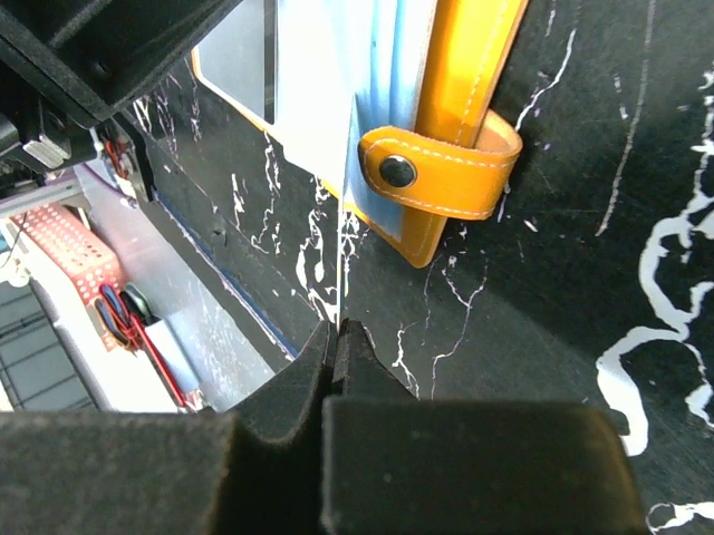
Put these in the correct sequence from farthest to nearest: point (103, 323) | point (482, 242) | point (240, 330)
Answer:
point (103, 323)
point (240, 330)
point (482, 242)

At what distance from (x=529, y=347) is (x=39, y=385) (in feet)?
8.89

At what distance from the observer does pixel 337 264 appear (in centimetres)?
22.9

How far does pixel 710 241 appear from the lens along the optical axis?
0.10 metres

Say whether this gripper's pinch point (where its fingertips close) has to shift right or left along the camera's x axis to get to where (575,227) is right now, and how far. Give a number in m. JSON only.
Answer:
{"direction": "right", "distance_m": 0.062}

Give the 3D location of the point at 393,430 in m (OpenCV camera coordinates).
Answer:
(0.002, 0.011, 0.032)

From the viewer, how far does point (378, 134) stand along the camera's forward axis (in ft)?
0.39

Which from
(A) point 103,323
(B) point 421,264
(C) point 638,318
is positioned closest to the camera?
(C) point 638,318

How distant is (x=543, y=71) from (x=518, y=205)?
3.6 cm

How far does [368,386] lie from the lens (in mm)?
88

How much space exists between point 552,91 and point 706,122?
1.30 inches

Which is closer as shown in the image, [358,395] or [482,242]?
[358,395]

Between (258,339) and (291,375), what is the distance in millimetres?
293

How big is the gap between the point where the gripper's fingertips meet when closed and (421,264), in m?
0.04

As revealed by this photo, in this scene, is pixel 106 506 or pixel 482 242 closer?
pixel 106 506

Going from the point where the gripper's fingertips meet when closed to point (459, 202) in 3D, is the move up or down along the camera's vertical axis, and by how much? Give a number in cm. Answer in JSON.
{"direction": "up", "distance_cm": 3.6}

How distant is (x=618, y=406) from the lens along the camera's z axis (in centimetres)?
13.7

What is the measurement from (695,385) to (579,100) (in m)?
0.07

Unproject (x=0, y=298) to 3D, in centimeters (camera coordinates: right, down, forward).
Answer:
(-188.6, 16.3, 256.0)

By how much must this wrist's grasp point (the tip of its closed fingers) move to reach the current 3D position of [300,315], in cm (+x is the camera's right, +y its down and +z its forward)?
(-2.9, 1.0, 14.6)

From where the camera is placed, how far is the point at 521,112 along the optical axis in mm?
121

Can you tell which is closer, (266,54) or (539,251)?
(539,251)

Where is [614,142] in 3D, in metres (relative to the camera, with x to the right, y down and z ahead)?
(0.057, -0.028, 0.107)

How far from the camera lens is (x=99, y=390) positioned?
2299 millimetres

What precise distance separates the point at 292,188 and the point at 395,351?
0.297 ft

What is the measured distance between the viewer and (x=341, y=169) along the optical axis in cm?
17.5

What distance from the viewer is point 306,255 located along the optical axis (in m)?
0.25
